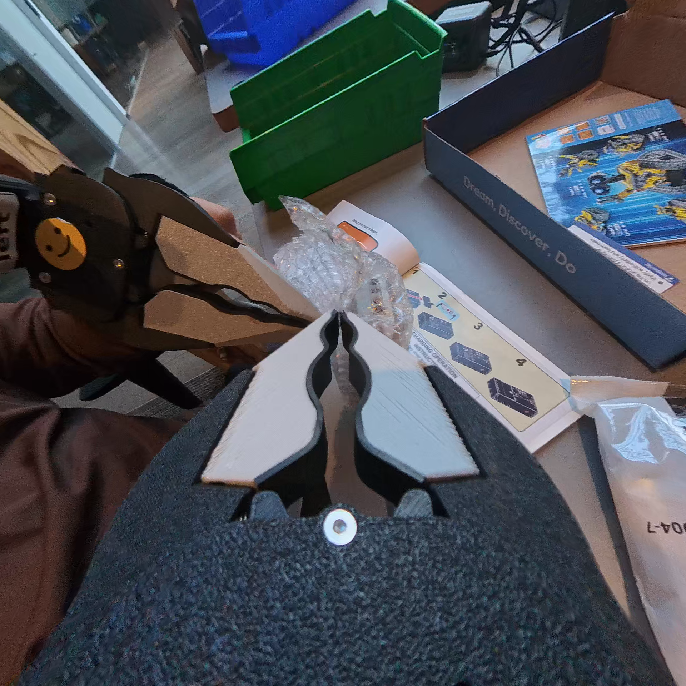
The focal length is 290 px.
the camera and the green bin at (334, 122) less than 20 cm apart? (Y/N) N
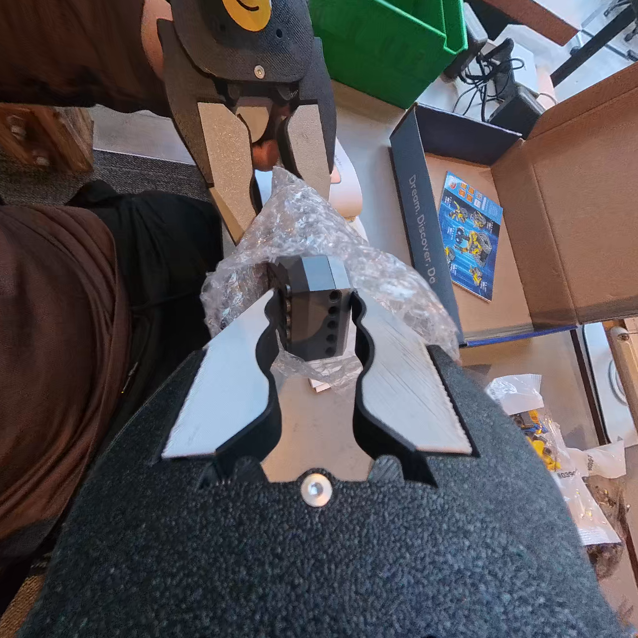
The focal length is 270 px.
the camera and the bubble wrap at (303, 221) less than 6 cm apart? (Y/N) N
